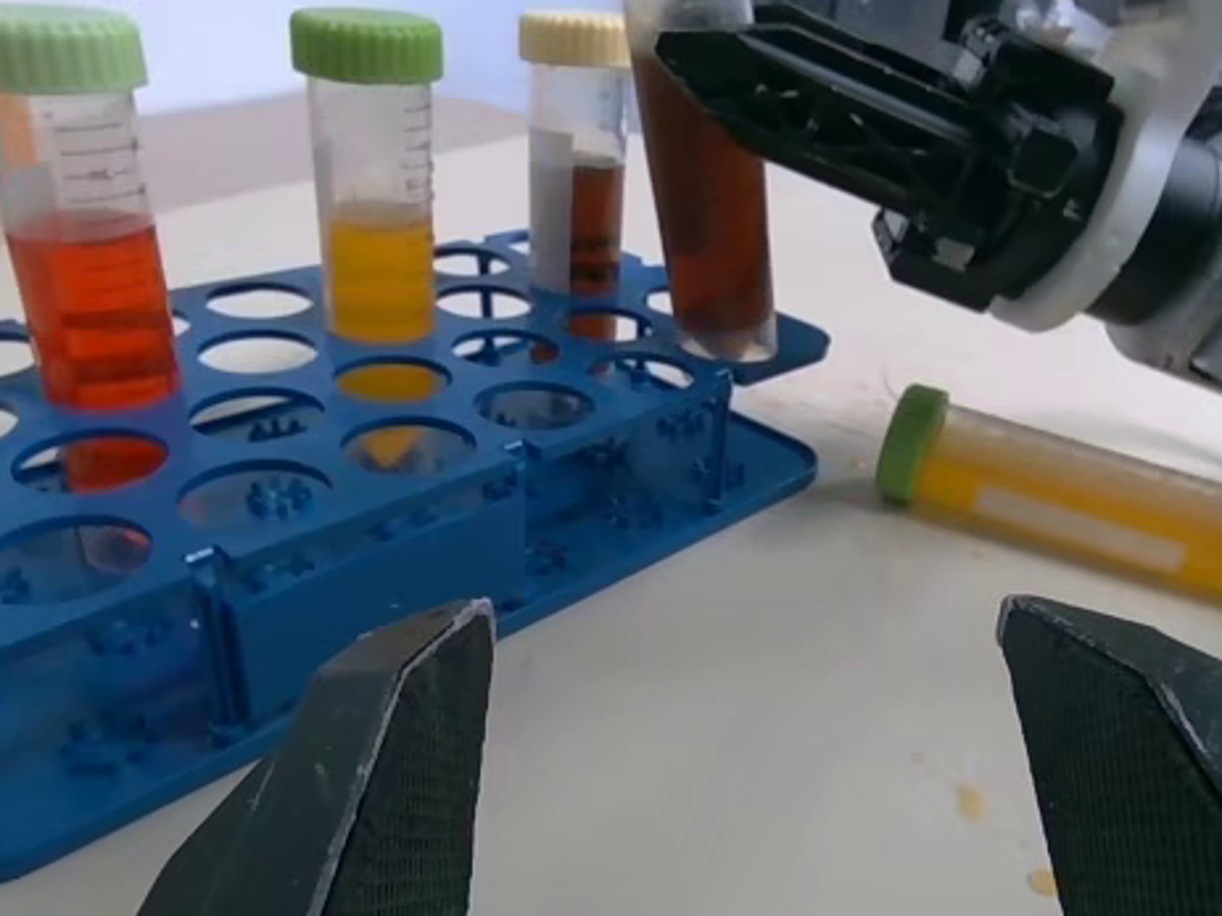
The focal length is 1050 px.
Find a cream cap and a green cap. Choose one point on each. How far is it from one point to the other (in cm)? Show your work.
Cream cap: pixel (574, 40), depth ≈ 27.1 cm
Green cap: pixel (911, 444), depth ≈ 29.6 cm
Offset in the image plane ≈ 14.0 cm
Depth offset = 29.6 − 27.1 = 2.5 cm
Straight-line distance = √(offset in the image plane² + depth offset²) = √(14.0² + 2.5²) = 14.2 cm
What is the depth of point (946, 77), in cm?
24.6
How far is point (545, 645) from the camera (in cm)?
23.9
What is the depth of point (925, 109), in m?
0.235
